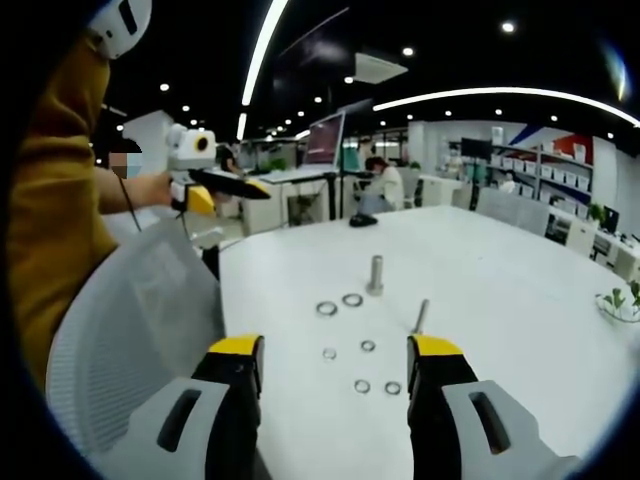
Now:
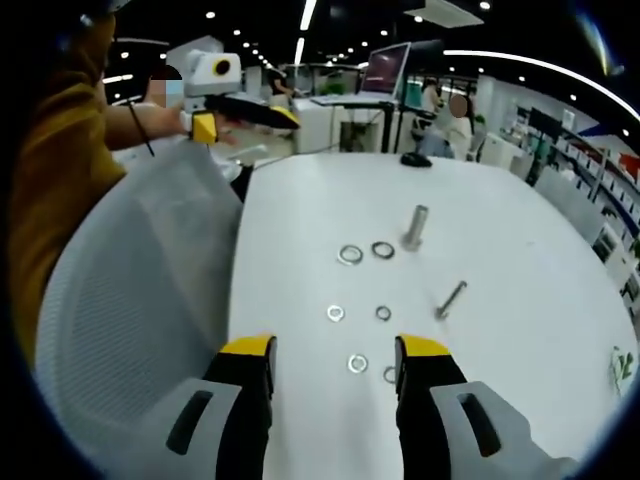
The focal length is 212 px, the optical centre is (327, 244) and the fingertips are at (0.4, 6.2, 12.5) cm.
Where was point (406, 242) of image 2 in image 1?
[370, 289]
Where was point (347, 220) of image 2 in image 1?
[315, 282]
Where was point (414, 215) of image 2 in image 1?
[372, 265]
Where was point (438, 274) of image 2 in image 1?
[404, 305]
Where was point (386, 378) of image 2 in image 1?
[388, 391]
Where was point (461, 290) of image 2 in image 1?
[426, 307]
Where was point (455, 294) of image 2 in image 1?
[422, 312]
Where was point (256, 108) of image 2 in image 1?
[232, 182]
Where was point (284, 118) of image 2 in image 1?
[257, 190]
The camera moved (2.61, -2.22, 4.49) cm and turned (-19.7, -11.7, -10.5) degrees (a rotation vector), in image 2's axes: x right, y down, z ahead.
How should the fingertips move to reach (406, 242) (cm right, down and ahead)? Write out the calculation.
Match in image 1: (370, 289)
Lens distortion: too large to triangulate
Depth by eye ≈ 29.7 cm
Right of the camera ≈ 11.6 cm
Down from the camera ≈ -0.2 cm
From the fingertips = (right, down, depth) − fingertips = (11.6, -0.2, 29.7) − (0.4, 6.2, 12.5) = (11.2, -6.4, 17.2) cm
Between the fingers? no
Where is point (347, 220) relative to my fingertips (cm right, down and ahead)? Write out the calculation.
Match in image 1: (315, 282)
Lens distortion: small
With the camera's turn undone = (315, 282) rotated by (19.7, 11.7, 10.5) degrees = (359, 210)
Parallax in x = 359 − 347 = 12 px
Pixels from centre = 359 − 327 = 32 px
Depth = (focal length × move right − pixels from centre × move ahead) ÷ parallax = (212 × 2.61 − 32 × 4.49) ÷ 12 = (553.32 − 143.68) ÷ 12 = 409.64 ÷ 12 = 34.1 cm
Right of the camera = (x − centre x) × depth ÷ focal length = (347 − 327) × 34.1 ÷ 212 = 3.2 cm
Down from the camera = (y − centre y) × depth ÷ focal length = (220 − 244) × 34.1 ÷ 212 = -3.9 cm
From the fingertips = (right, down, depth) − fingertips = (3.2, -3.9, 34.1) − (0.4, 6.2, 12.5) = (2.8, -10.1, 21.6) cm
Between the fingers? no
